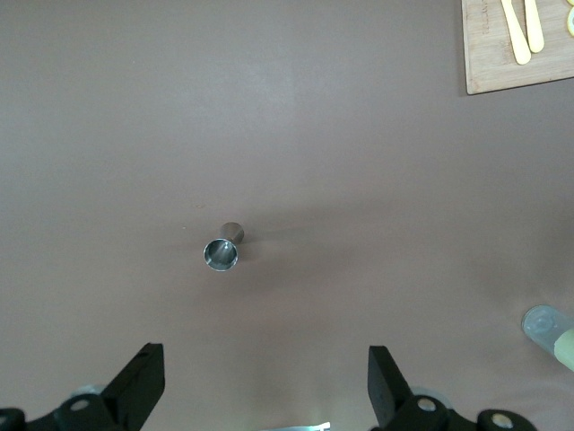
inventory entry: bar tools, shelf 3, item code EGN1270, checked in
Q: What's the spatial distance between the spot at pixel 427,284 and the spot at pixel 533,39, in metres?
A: 0.429
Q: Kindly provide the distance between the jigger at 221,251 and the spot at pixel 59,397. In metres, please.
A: 0.469
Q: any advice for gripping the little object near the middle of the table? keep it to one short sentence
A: grip it gently around its sides, since it's smooth and could slip or roll.
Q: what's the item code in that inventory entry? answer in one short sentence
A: the item code is EGN1270.
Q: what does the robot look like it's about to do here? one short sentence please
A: it seems to be getting ready to pick something up from the table.
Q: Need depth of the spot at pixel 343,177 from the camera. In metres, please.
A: 0.589
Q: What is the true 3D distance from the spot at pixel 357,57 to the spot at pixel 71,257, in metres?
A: 0.586
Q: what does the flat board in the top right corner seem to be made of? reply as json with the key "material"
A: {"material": "wood"}
